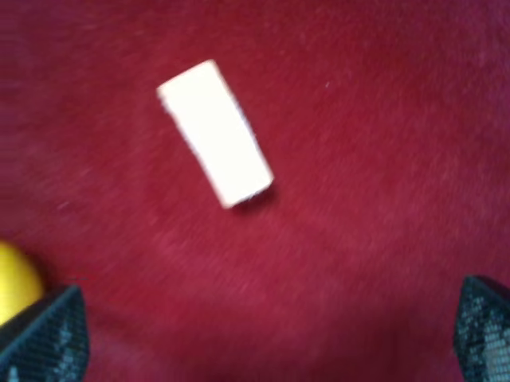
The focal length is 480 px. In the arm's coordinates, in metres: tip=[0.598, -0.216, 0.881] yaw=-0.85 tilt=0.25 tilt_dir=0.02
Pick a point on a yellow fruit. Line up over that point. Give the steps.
Yellow fruit: at (21, 288)
Spot straight below the gripper: (216, 195)
Error right in the image ≈ -0.094 m
Error up in the image ≈ -0.032 m
Image right, in the arm's axes = (cos(yaw), sin(yaw)) = (cos(-0.85), sin(-0.85)) = (0.660, -0.751)
Image up, in the arm's axes = (-sin(yaw), cos(yaw)) = (0.751, 0.660)
Move = error right × image right + error up × image up = -0.094 × (0.660, -0.751) + (-0.032) × (0.751, 0.660) = (-0.086, 0.049) m
Target = tip + move = (0.598, -0.216) + (-0.086, 0.049) = (0.512, -0.167) m
Length of the move = √((-0.086)² + 0.049²) = 0.099 m
Lined up before the move (within 0.02 m)? 0.099 ≥ 0.02, so no
